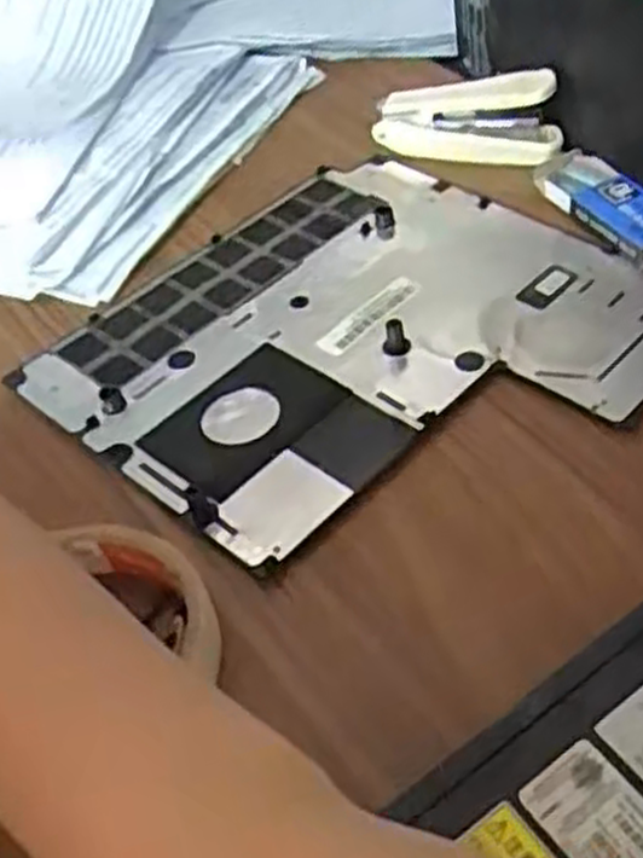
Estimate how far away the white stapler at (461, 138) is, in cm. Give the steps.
Endpoints: (382, 146), (556, 126)
Physical size ≈ 8.6 cm
Apparent size = √((556 - 382)² + (146 - 126)²) = 175 px
Focal length ≈ 970 px
Depth = focal length × physical size / apparent size = 970 × 8.6 / 175 = 47.7 cm
